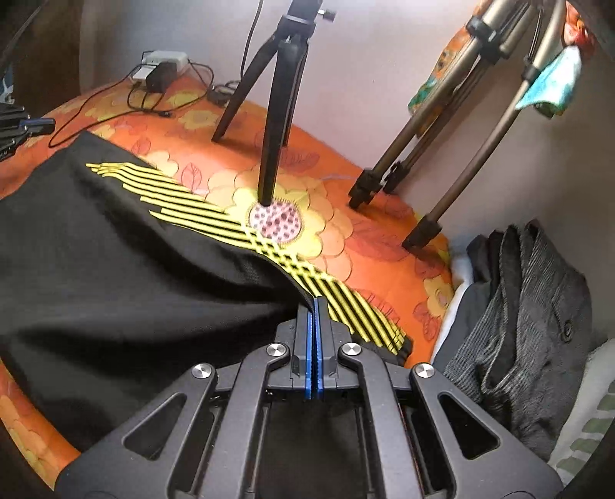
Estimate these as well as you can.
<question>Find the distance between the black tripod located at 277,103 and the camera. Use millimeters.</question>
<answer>178</answer>
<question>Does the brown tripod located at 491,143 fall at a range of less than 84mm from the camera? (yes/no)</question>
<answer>No</answer>
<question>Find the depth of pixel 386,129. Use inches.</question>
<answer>11.1</answer>
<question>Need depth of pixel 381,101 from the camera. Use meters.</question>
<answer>0.262</answer>
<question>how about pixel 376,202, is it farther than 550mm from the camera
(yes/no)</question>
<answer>No</answer>
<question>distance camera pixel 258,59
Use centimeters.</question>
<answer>17.3</answer>
